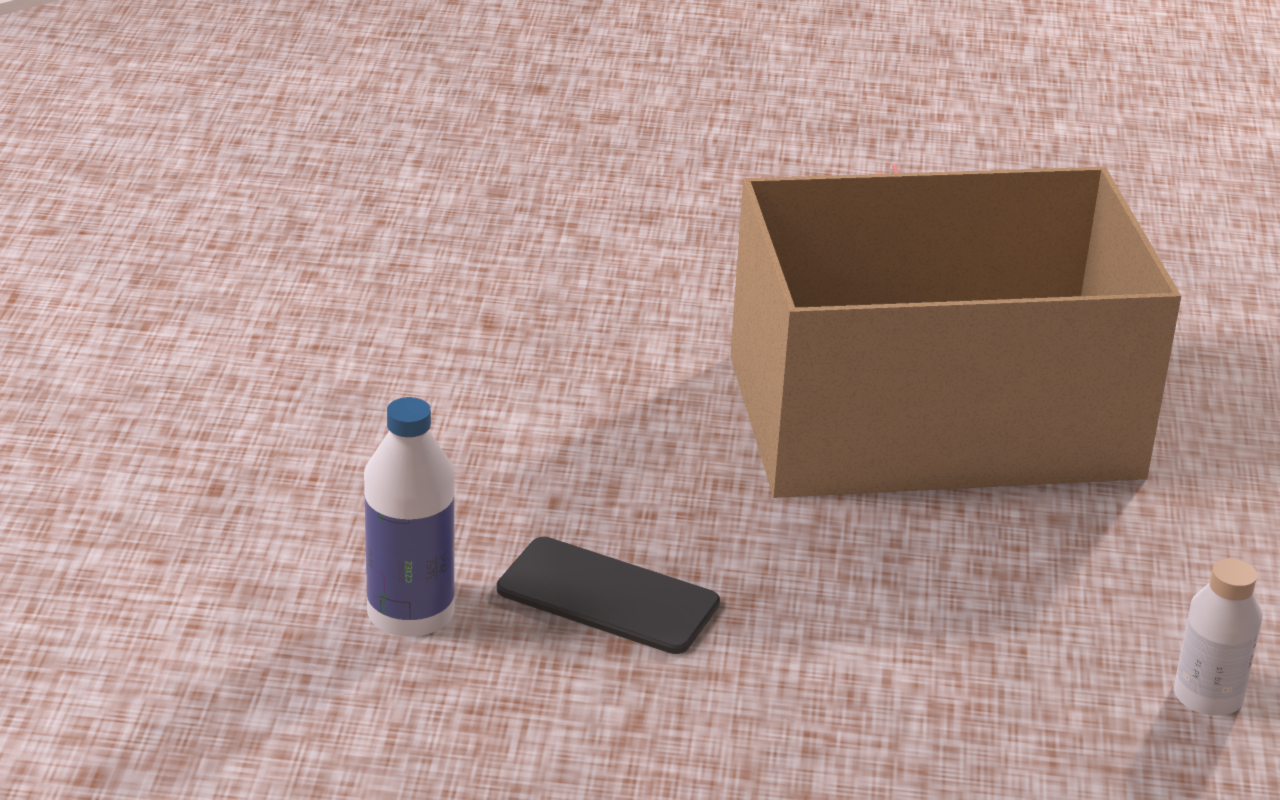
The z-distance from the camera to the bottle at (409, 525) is 1.8 m.
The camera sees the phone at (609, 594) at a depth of 1.9 m.
